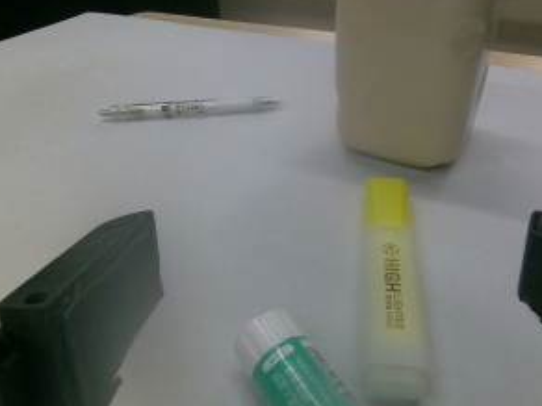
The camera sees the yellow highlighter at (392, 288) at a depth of 16.2 cm.
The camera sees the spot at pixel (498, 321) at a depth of 16.0 cm.
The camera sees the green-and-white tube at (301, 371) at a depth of 12.9 cm.
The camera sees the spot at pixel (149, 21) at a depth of 56.0 cm.
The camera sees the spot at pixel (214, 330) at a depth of 17.3 cm.
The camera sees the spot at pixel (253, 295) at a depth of 18.5 cm.
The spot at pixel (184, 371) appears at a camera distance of 16.0 cm.
